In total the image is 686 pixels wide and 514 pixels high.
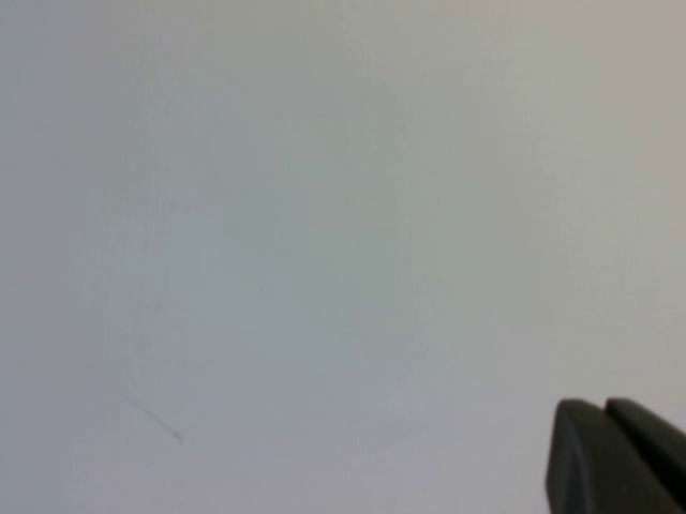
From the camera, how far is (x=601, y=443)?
3.79 inches

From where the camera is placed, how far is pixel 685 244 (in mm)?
468

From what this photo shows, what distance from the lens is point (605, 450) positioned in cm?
9.4

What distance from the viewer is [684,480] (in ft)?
0.288

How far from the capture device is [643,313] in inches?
18.91

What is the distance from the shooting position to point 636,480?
8.6 cm

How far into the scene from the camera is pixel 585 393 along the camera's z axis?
1.625ft

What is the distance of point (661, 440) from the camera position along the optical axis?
0.316 ft

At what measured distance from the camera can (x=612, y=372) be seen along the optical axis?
49.0 cm
